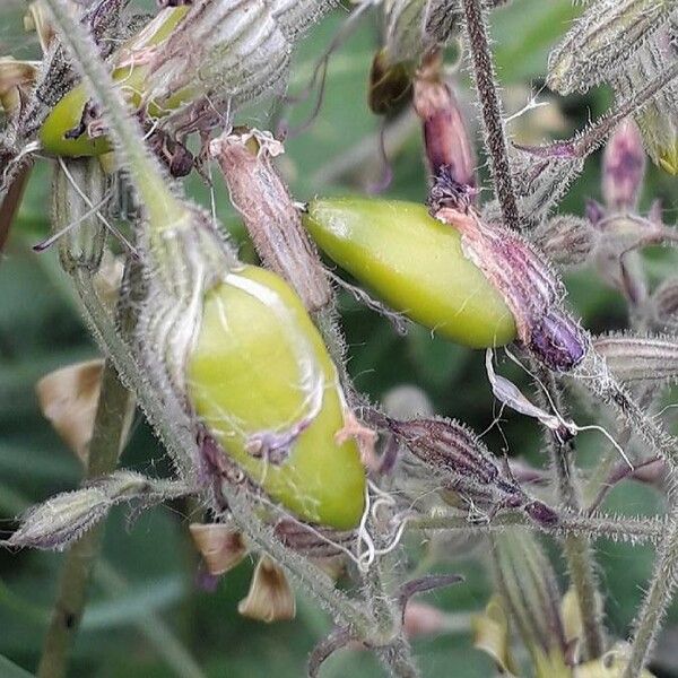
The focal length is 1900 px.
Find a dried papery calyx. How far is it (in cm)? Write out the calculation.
Position in the image: (514, 277)
Edge pixels: (437, 177), (577, 363)
Apparent span = sqrt((577 - 437)^2 + (363 - 177)^2) = 233 px
Physical span ≈ 1.1 cm
Depth = focal length * physical span / apparent span = 1900 * 1.1 / 233 = 9.0 cm
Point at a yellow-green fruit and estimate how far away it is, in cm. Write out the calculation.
Position in the image: (275, 398)
Edge pixels: (223, 283), (333, 527)
Apparent span = sqrt((333 - 223)^2 + (527 - 283)^2) = 268 px
Physical span ≈ 1.2 cm
Depth = focal length * physical span / apparent span = 1900 * 1.2 / 268 = 8.5 cm
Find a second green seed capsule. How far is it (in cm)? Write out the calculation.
Position in the image: (413, 266)
Edge pixels: (315, 200), (514, 338)
Apparent span = sqrt((514 - 315)^2 + (338 - 200)^2) = 242 px
Physical span ≈ 1.2 cm
Depth = focal length * physical span / apparent span = 1900 * 1.2 / 242 = 9.4 cm
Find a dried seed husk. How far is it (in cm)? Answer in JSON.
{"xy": [79, 213], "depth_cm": 10.0}
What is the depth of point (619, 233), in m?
0.115
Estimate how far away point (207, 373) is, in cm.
8.4
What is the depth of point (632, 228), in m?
0.115
